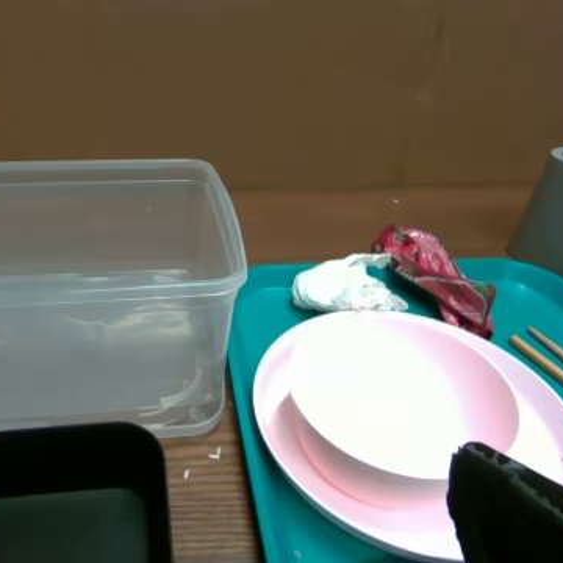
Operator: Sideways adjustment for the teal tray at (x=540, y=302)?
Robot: right: 280 millimeters
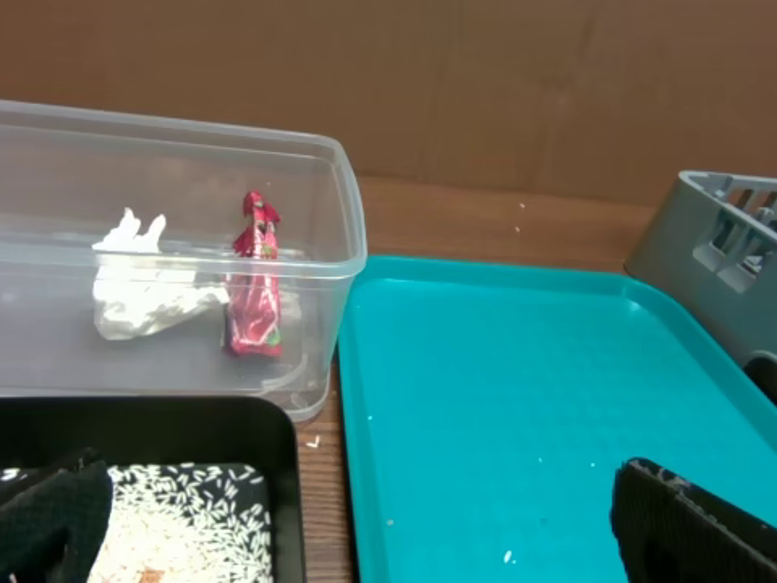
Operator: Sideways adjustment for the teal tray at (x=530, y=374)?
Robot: right: 116 millimeters
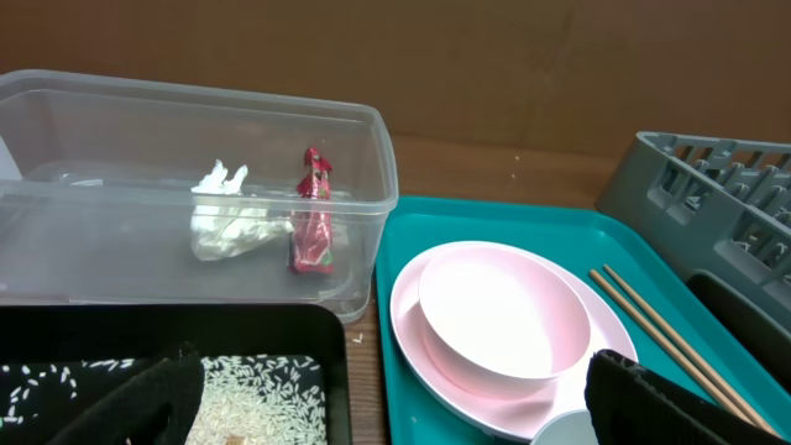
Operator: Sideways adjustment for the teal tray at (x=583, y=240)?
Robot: right: 210 millimeters
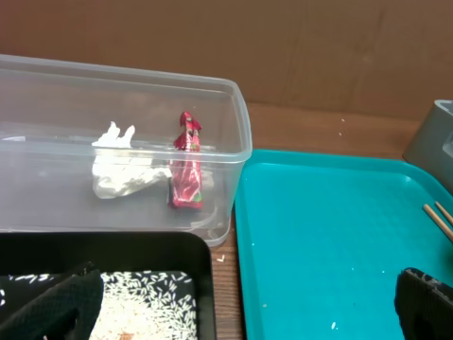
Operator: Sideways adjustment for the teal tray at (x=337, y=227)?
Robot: right: 100 millimeters
